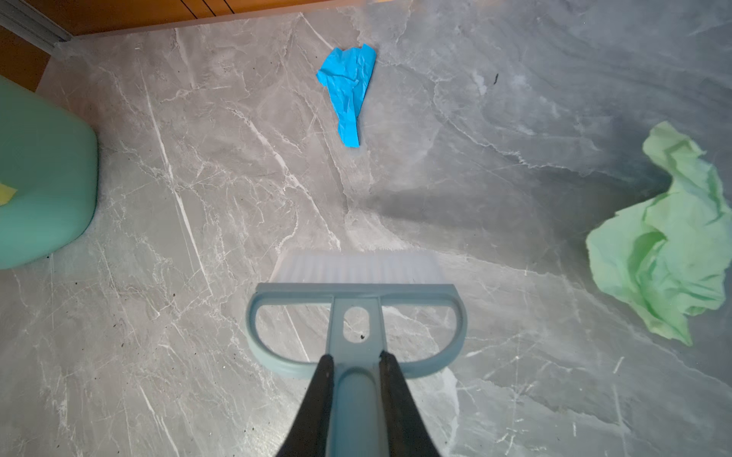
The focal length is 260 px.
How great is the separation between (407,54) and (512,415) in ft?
0.973

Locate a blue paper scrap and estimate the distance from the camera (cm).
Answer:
(348, 90), 25.5 cm

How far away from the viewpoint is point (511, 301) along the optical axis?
0.188m

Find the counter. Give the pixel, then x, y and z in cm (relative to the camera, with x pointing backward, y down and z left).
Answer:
(158, 316), at (-27.3, 9.6, 21.0)

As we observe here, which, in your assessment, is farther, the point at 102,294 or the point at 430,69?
the point at 102,294

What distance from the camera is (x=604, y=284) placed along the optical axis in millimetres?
143

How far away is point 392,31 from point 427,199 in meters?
0.177

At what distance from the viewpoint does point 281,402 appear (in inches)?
8.59

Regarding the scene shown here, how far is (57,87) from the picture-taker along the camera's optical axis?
0.437m

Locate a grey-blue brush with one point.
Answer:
(357,290)

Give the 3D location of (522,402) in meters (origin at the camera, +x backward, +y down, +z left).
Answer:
(-0.173, 0.115, -0.111)

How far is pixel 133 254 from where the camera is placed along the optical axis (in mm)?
303

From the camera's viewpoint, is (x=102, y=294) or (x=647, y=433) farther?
(x=102, y=294)

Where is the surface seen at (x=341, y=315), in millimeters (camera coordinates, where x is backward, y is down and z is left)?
(-107, 37, 7)

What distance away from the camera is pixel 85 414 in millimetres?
273

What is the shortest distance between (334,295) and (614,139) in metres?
0.233

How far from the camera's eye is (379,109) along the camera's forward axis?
0.254 meters

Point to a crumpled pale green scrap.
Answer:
(665, 245)

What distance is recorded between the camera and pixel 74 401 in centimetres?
28.1

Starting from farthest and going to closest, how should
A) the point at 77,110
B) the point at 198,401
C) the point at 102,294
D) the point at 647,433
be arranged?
the point at 77,110 → the point at 102,294 → the point at 198,401 → the point at 647,433

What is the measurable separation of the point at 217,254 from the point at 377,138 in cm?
19.8
